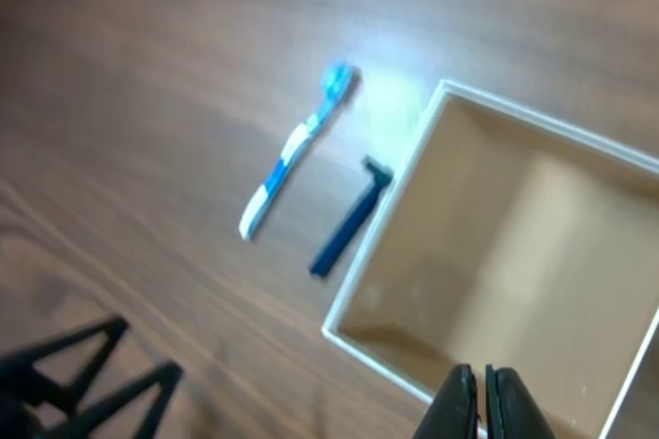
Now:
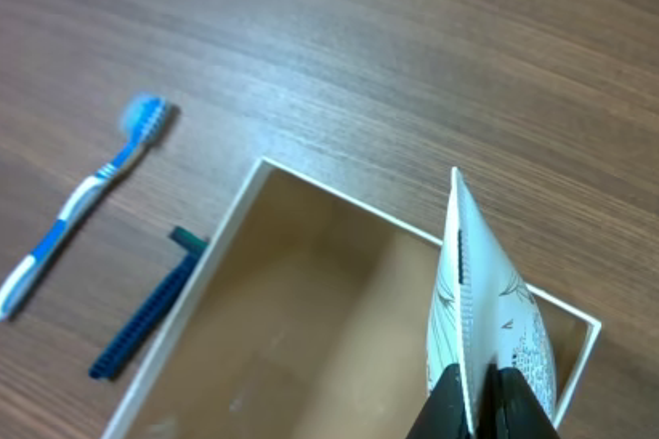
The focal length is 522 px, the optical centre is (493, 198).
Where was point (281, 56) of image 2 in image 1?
[436, 23]
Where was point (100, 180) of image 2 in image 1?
[307, 127]
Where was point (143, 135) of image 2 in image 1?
[335, 91]
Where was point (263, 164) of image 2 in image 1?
[444, 89]
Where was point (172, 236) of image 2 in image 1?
[365, 164]
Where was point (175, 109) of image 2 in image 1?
[358, 72]
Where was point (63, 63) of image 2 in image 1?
[275, 45]
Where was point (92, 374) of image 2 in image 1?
[310, 274]
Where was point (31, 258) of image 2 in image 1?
[263, 191]
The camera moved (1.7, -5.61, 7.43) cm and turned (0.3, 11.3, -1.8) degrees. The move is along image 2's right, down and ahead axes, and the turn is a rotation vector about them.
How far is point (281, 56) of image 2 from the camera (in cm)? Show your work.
Match in image 1: (436, 23)
Lens distortion: small
Without the rotation = (436, 23) rotated by (-0.3, -11.3, 1.8) degrees = (334, 15)
Parallax in x = 334 - 281 = 53 px
Pixels from centre = 334 - 493 = -159 px
Depth = (focal length * move right - pixels from centre * move ahead) / parallax = (522 * 1.7 - (-159) * 7.43) / 53 = (887.4 - (-1181.37)) / 53 = 2068.77 / 53 = 39.0 cm
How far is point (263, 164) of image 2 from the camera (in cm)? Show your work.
Match in image 1: (444, 89)
Lens distortion: small
Without the rotation = (444, 89) rotated by (-0.3, -11.3, 1.8) degrees = (341, 85)
Parallax in y = 85 - 164 = -79 px
Pixels from centre = 85 - 198 = -113 px
Depth = (focal length * move down - pixels from centre * move ahead) / parallax = (522 * (-5.61) - (-113) * 7.43) / (-79) = (-2928.42 - (-839.59)) / (-79) = -2088.83 / (-79) = 26.4 cm
